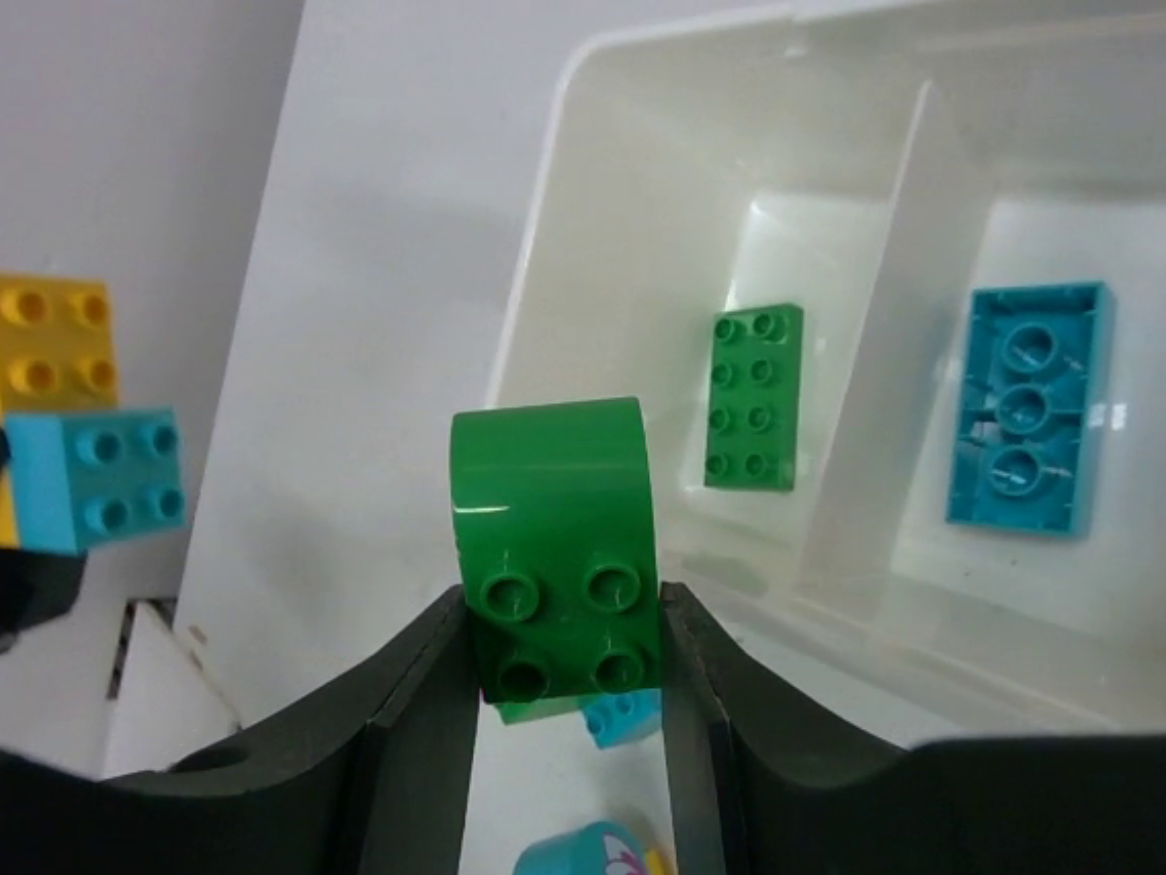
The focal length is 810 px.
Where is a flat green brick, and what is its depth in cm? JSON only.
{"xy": [757, 398], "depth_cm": 27.8}
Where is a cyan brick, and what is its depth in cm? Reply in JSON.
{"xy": [1027, 406], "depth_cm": 21.1}
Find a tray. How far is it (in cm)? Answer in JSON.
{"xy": [546, 226], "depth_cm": 24.2}
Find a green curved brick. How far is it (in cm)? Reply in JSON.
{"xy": [556, 554], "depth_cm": 12.8}
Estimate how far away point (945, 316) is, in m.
0.232
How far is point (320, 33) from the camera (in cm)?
52.2
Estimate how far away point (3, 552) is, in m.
0.225
